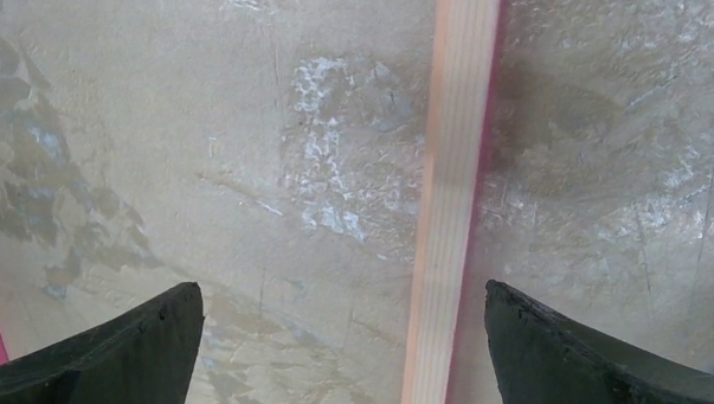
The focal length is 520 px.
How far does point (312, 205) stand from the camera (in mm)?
218

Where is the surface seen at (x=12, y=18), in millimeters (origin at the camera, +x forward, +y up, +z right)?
(238, 87, -163)

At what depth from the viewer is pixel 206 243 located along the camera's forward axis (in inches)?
9.77

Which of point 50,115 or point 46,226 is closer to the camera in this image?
point 50,115

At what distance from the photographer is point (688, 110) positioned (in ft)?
0.512

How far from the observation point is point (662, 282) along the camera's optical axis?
0.585 ft

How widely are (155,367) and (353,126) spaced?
0.117 meters

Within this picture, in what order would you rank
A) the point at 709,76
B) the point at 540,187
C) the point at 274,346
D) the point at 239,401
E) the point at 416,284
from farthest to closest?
1. the point at 239,401
2. the point at 274,346
3. the point at 416,284
4. the point at 540,187
5. the point at 709,76

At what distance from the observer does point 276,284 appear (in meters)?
0.242

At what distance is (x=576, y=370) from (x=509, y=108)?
4.13 inches

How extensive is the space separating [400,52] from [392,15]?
0.013m

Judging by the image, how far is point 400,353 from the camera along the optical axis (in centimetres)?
23.1

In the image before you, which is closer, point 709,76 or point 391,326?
point 709,76

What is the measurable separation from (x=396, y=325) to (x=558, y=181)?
94 millimetres

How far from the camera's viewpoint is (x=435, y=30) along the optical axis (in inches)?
6.82

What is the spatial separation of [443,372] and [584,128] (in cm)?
11.8

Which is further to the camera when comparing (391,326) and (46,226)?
(46,226)

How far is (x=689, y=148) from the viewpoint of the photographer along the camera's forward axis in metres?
0.160

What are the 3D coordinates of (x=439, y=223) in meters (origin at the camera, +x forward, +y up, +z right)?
(0.196, -0.008, 0.031)

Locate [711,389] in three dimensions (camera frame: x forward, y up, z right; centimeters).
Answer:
(7.2, -2.6, 4.9)

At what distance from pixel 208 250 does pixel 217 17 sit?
10.9 centimetres

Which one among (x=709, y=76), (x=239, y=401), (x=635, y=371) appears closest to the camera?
(x=635, y=371)

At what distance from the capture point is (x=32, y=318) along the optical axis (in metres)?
0.331
